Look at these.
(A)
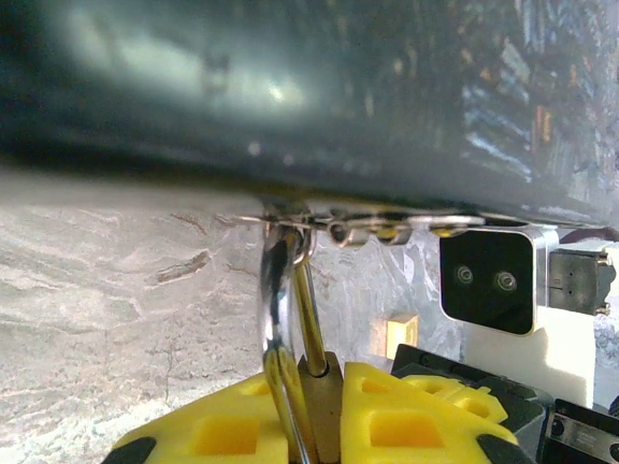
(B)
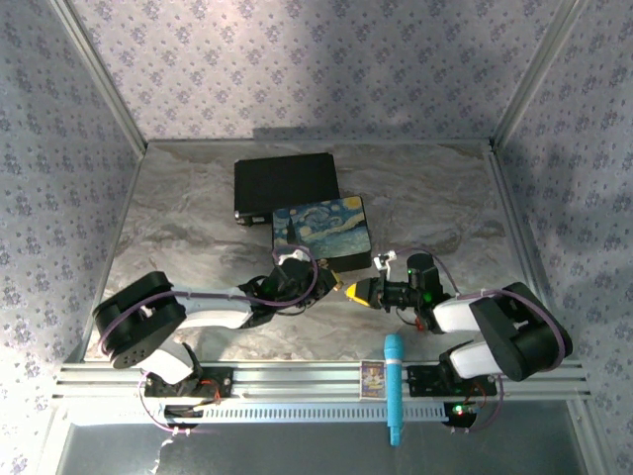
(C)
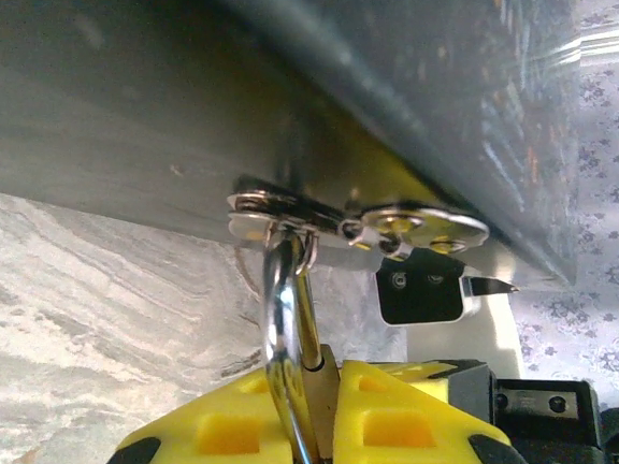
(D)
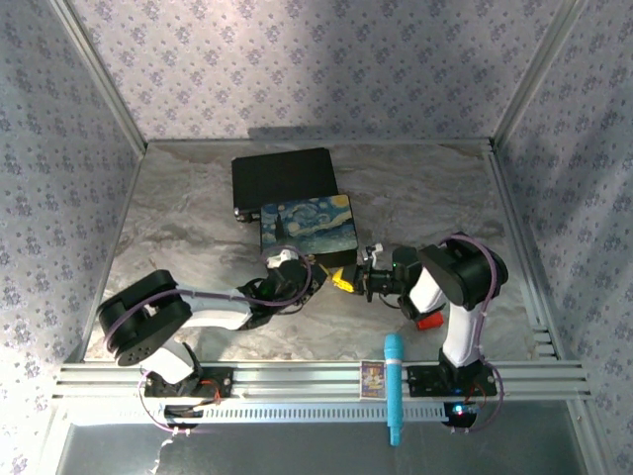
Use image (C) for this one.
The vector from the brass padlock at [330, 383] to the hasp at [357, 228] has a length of 0.033 metres.
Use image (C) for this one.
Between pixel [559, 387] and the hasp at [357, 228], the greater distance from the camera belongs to pixel [559, 387].
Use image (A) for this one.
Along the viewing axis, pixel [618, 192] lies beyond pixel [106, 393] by 0.415 metres.
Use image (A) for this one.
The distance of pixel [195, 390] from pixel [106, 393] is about 0.038 metres.
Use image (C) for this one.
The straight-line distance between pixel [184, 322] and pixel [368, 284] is 0.139 metres.
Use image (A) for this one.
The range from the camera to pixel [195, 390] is 0.162 metres.
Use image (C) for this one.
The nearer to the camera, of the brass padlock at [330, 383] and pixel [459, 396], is the brass padlock at [330, 383].
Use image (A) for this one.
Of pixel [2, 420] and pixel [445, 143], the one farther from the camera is pixel [2, 420].
